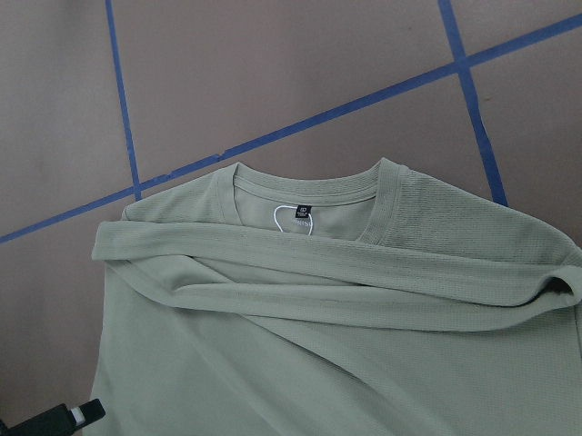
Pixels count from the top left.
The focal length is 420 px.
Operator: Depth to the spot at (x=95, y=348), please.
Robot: about 21.4 inches
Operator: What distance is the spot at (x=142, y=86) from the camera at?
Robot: about 21.1 inches
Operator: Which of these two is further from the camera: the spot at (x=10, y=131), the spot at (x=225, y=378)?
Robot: the spot at (x=10, y=131)
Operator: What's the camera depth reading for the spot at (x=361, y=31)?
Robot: about 16.3 inches
